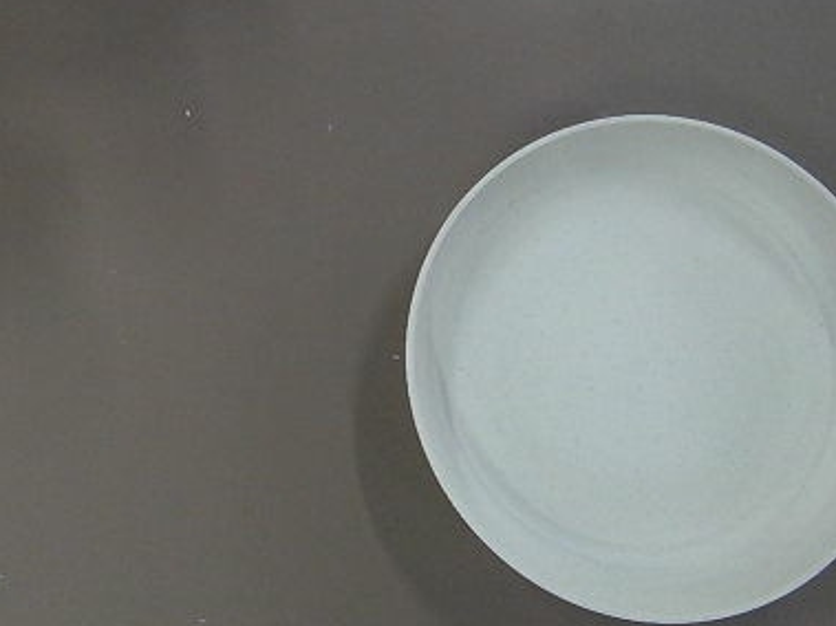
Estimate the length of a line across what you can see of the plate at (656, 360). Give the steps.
Real size: about 19.8 cm
Opposite edges: (485, 542), (831, 196)
Size in pixels = sqrt((831 - 485)^2 + (542 - 196)^2) = 489 px
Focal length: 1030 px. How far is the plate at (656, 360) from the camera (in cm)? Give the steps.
Depth = focal length * real size / size in pixels = 1030 * 19.8 / 489 = 41.7 cm
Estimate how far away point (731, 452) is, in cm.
41.8
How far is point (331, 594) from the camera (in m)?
0.41
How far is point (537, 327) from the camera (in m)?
0.42
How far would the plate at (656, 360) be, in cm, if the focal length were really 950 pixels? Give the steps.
Depth = focal length * real size / size in pixels = 950 * 19.8 / 489 = 38.5 cm
